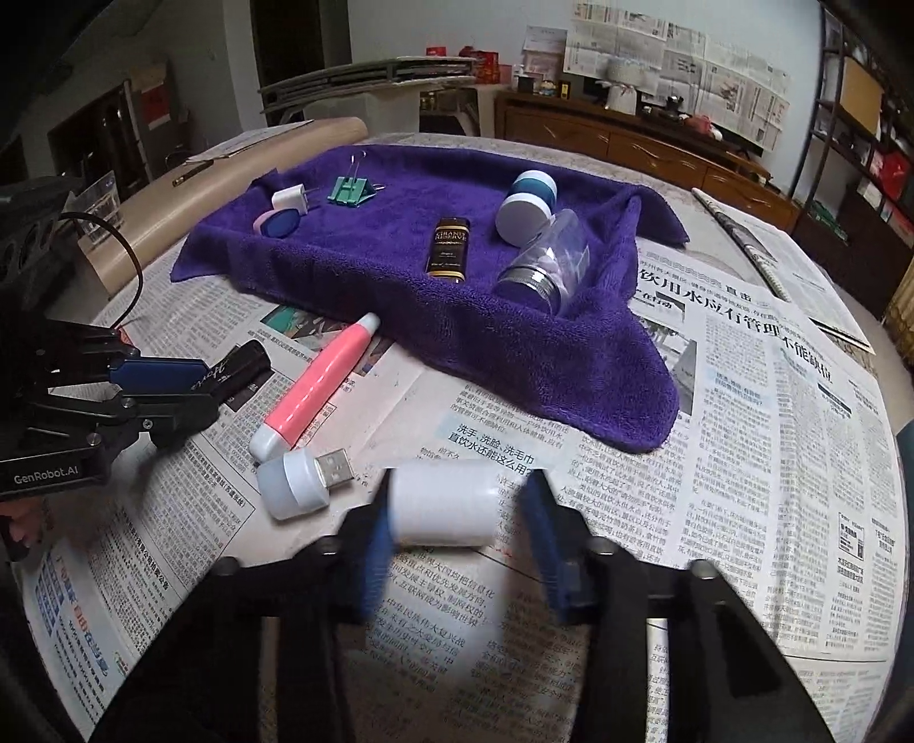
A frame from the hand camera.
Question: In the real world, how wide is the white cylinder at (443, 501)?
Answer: 0.032 meters

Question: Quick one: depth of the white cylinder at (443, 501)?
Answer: 0.099 meters

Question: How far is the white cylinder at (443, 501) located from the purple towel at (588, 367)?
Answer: 0.075 meters

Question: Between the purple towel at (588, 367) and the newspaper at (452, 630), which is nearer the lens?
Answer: The newspaper

